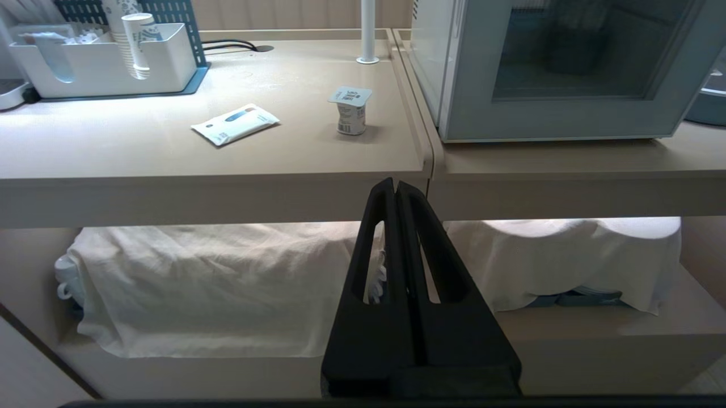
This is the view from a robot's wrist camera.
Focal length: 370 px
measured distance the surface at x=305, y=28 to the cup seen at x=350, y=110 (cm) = 61
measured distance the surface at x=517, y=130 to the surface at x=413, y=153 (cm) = 17
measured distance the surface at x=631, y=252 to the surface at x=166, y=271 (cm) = 105
